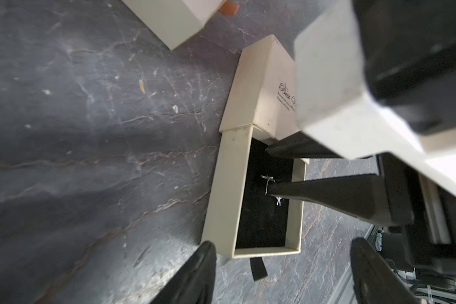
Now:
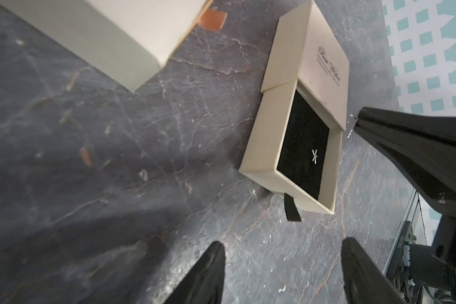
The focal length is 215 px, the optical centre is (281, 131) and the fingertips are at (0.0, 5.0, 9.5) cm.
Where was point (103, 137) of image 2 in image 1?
[152, 76]
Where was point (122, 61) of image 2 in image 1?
[172, 24]
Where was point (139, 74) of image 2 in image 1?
[180, 36]
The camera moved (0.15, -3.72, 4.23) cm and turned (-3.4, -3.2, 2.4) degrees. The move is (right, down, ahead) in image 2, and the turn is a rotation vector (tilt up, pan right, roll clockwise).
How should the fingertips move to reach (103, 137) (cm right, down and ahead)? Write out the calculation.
In image 1: (152, 76)
Lens distortion: small, but non-square pixels can throw off triangulation
Estimated depth ≈ 8.7 cm
Right of the camera = (x − centre x) × depth ÷ focal length = (103 − 281) × 8.7 ÷ 215 = -7.2 cm
Down from the camera = (y − centre y) × depth ÷ focal length = (137 − 131) × 8.7 ÷ 215 = 0.2 cm
Offset = (right, down, depth) − fingertips = (-7.2, 0.2, 8.7) − (0.0, 5.0, 9.5) = (-7.2, -4.8, -0.8) cm
Between the fingers? no
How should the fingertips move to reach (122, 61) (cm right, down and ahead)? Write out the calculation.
In image 1: (172, 24)
Lens distortion: small
Without the rotation = (172, 24) rotated by (3.4, 3.2, -2.4) degrees = (179, 15)
Shift in x = 179 − 122 = 57 px
Pixels from centre = 179 − 281 = -102 px
Depth = (focal length × move right − pixels from centre × move ahead) ÷ shift = (215 × 0.15 − (-102) × 4.23) ÷ 57 = (32.25 − (-431.46)) ÷ 57 = 463.71 ÷ 57 = 8.1 cm
Right of the camera ≈ -6.1 cm
Down from the camera ≈ -2.5 cm
Offset = (right, down, depth) − fingertips = (-6.1, -2.5, 8.1) − (0.0, 5.0, 9.5) = (-6.1, -7.5, -1.4) cm
Between the fingers? no
